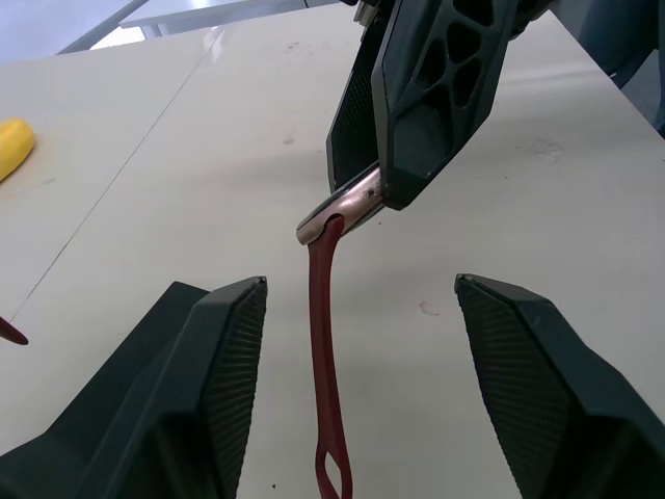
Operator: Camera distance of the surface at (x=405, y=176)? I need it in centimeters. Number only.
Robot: 9.1
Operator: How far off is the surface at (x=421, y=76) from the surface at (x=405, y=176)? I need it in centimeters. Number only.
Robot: 2.3
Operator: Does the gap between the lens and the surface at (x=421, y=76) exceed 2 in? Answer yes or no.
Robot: Yes
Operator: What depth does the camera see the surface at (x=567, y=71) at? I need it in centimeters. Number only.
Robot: 34.6
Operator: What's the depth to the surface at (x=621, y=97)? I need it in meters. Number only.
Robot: 0.305
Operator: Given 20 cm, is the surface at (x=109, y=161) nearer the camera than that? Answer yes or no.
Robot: No
